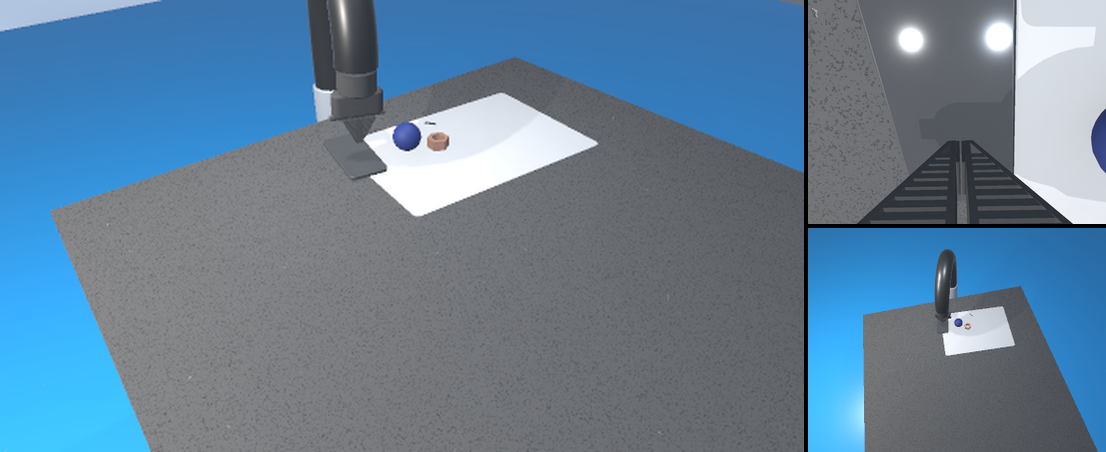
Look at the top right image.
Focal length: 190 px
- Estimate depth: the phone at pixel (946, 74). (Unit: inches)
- 4.1 inches or so.
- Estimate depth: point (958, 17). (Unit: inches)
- 3.6 inches or so.
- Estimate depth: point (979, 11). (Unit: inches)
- 3.6 inches or so.
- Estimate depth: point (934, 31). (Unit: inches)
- 3.8 inches or so.
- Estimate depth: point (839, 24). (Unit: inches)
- 4.2 inches or so.
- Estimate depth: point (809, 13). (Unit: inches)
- 4.1 inches or so.
